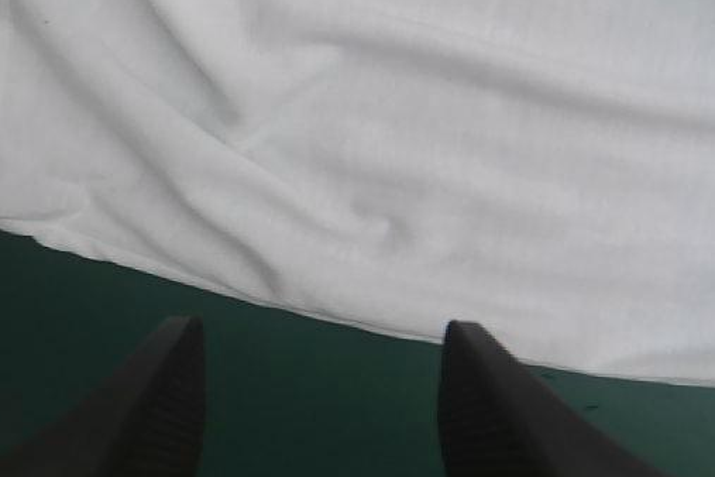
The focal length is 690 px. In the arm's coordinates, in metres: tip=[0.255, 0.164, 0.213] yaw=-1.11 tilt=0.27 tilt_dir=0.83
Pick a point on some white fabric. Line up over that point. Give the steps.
White fabric: pixel (392, 106)
Going straight down, the gripper lands at: (353, 235)
Error right in the image ≈ 0.012 m
Error up in the image ≈ 0.047 m
Image right, in the arm's axes = (cos(yaw), sin(yaw)) = (cos(-1.11), sin(-1.11)) = (0.445, -0.896)
Image up, in the arm's axes = (-sin(yaw), cos(yaw)) = (0.896, 0.445)
Move = error right × image right + error up × image up = 0.012 × (0.445, -0.896) + 0.047 × (0.896, 0.445) = (0.047, 0.010) m
Target = tip + move = (0.255, 0.164) + (0.047, 0.010) = (0.302, 0.174) m
Length of the move = √(0.047² + 0.010²) = 0.048 m
Lined up before the move (within 0.02 m)? 0.048 ≥ 0.02, so no
